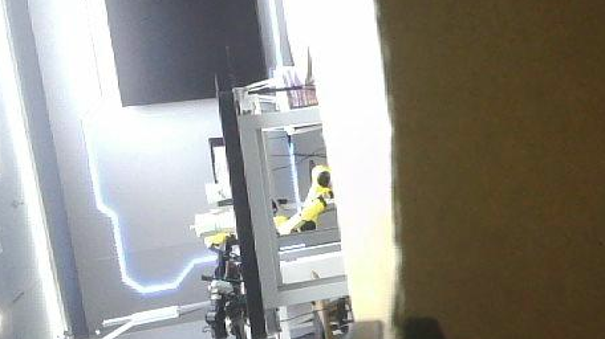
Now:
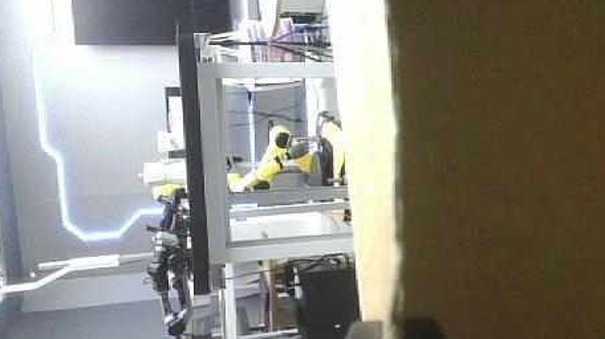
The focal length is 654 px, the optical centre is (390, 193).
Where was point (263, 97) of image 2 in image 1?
[303, 138]
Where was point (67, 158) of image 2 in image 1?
[121, 215]
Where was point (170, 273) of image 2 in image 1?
[227, 320]
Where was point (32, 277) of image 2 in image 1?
[97, 334]
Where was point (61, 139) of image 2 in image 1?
[115, 198]
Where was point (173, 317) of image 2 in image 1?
out of view
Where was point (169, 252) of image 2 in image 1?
[225, 299]
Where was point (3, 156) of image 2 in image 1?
[62, 219]
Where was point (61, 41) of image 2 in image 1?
[109, 104]
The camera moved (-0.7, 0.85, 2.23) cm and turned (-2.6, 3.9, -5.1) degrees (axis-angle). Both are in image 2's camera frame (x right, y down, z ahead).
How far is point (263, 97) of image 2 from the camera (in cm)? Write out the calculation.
Match in image 1: (303, 138)
Lens distortion: small
Without the rotation = (303, 138) rotated by (2.6, -3.9, 5.1) degrees = (263, 98)
Parallax in y = 98 - 97 = 1 px, too small to triangulate
Estimated depth ≈ 527.4 cm
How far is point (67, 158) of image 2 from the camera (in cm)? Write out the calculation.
Match in image 1: (121, 215)
Lens distortion: small
Without the rotation = (121, 215) rotated by (2.6, -3.9, 5.1) degrees = (68, 159)
Parallax in x = 68 - 67 = 1 px, too small to triangulate
Estimated depth ≈ 472.6 cm
